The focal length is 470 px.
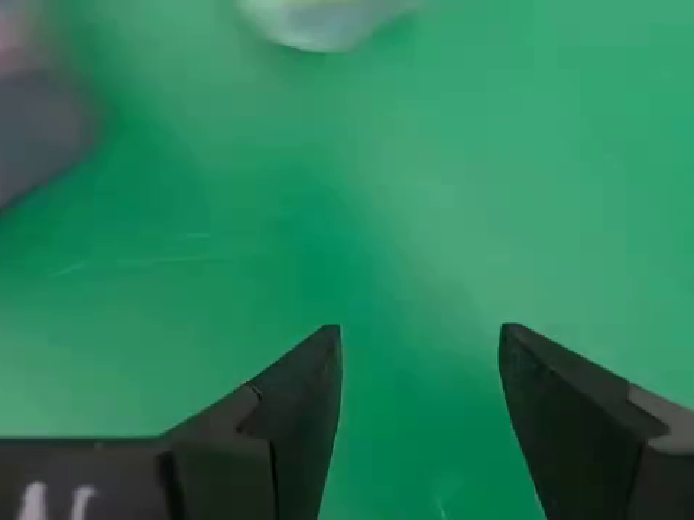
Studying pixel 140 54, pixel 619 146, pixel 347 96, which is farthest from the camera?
pixel 140 54

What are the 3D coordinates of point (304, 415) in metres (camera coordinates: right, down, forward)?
(-0.006, 0.024, 0.071)

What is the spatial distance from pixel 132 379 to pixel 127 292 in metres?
0.036

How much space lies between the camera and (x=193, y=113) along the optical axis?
0.215m

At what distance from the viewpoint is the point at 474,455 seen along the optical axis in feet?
0.498

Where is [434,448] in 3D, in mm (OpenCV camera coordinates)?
(30, 64, 155)

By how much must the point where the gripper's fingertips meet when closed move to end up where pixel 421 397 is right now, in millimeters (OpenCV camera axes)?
(9, 29, 53)

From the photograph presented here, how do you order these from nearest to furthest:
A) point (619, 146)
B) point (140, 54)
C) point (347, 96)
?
point (619, 146) < point (347, 96) < point (140, 54)

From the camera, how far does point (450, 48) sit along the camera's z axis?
0.193 m

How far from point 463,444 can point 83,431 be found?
0.477 feet

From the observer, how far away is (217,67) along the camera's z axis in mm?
219

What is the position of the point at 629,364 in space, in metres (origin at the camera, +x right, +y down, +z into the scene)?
(0.093, 0.035, 0.148)

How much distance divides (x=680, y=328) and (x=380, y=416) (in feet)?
0.342

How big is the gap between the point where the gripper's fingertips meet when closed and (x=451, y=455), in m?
0.067

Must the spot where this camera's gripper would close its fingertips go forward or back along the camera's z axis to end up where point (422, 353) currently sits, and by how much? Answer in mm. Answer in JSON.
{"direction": "forward", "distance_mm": 56}

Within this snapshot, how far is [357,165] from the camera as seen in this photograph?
0.189 metres

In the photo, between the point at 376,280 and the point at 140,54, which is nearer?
the point at 376,280

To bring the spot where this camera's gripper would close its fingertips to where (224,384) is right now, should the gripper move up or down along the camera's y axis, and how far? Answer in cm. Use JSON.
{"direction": "down", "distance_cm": 2.8}

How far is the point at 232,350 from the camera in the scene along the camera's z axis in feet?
0.595

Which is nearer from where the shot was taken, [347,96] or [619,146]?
[619,146]

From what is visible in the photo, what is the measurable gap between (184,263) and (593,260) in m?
0.157

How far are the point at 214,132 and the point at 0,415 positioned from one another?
146mm

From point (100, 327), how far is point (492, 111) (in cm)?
18.1

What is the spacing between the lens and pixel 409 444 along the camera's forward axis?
0.158 m

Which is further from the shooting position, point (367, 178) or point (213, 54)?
point (213, 54)

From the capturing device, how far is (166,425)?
17.9 centimetres

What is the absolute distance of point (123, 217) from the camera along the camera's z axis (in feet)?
0.683
